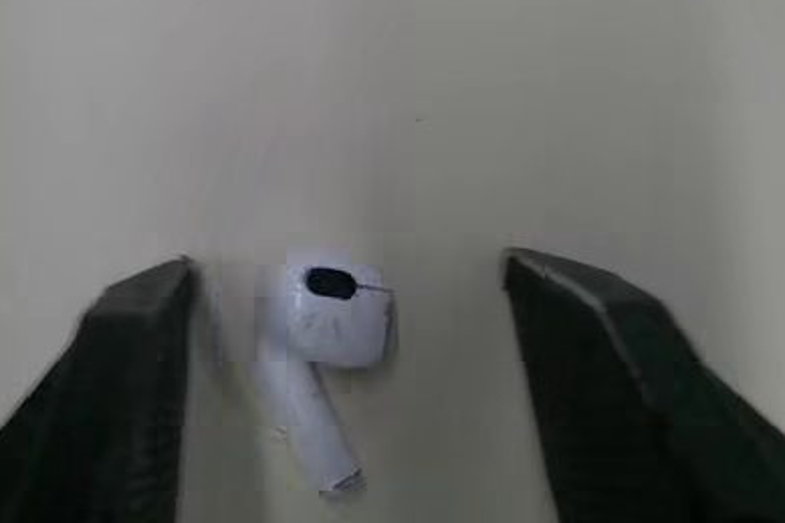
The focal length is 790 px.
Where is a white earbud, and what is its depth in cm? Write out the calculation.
Location: (323, 305)
Edges: (304, 472), (331, 258)
Apparent span = sqrt((331 - 304)**2 + (472 - 258)**2) = 216 px
True span ~ 2.7 cm
Depth = focal length * true span / apparent span = 790 * 2.7 / 216 = 9.9 cm
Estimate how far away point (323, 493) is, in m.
0.10
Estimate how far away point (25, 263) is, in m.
0.10
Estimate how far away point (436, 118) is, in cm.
10.3
